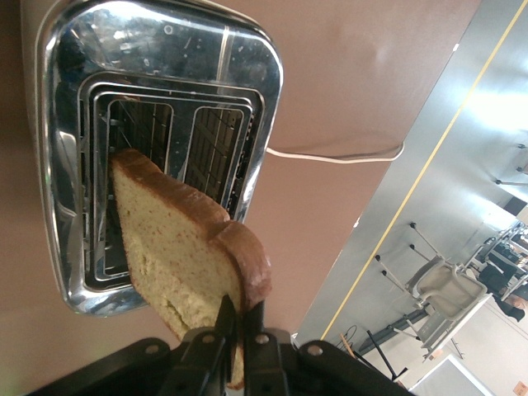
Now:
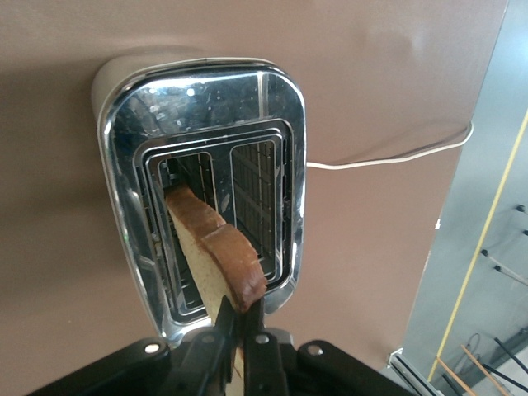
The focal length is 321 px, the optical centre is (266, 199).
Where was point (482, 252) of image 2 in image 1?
[376, 257]
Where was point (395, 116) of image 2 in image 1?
[345, 119]
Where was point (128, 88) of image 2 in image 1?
[87, 0]
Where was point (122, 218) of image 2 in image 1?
[47, 156]
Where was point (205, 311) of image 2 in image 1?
[125, 280]
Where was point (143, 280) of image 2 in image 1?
[58, 234]
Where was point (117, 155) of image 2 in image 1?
[58, 79]
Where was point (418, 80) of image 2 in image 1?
[373, 91]
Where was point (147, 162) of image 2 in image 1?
[96, 97]
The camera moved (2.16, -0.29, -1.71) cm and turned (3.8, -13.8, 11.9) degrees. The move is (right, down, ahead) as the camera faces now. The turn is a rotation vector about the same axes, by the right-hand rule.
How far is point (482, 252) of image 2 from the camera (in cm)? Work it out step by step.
Match in image 1: (376, 257)
Lens distortion: small
With the camera's turn undone = (376, 257) rotated by (-3.8, 13.8, -11.9) degrees = (488, 252)
Shift in x = 488 - 482 = 6 px, too small to triangulate
Depth ≈ 298.1 cm
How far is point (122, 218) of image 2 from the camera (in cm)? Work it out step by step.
Match in image 1: (47, 156)
Lens distortion: small
With the camera's turn undone = (47, 156) rotated by (-3.8, 13.8, -11.9) degrees = (144, 214)
Shift in x = 144 - 122 = 22 px
Pixels from centre = 144 - 266 = -122 px
Depth = (focal length × move right - pixels from centre × move ahead) / shift = (321 × 2.16 - (-122) × (-1.71)) / 22 = (693.36 - 208.62) / 22 = 484.74 / 22 = 22.0 cm
